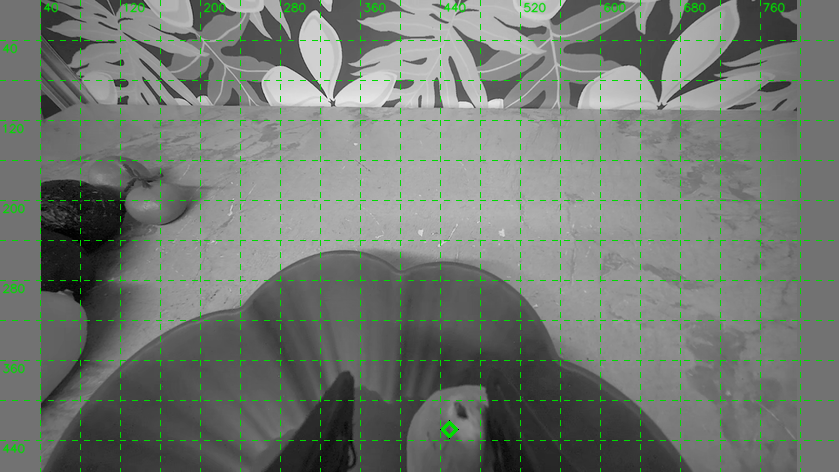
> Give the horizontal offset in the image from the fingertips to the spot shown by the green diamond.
Roughly 10 mm to the right.
